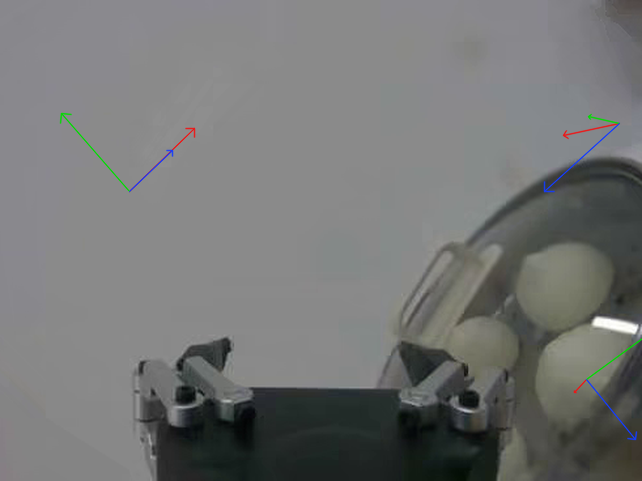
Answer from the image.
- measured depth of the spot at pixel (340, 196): 67.3 centimeters
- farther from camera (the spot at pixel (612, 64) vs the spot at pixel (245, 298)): the spot at pixel (612, 64)
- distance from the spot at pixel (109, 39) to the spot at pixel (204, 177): 27.9 centimeters
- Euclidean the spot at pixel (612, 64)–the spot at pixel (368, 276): 56.1 centimeters
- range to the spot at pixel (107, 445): 56.4 centimeters
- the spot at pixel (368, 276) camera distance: 65.7 centimeters
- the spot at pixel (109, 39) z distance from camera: 67.3 centimeters
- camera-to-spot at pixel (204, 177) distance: 65.3 centimeters
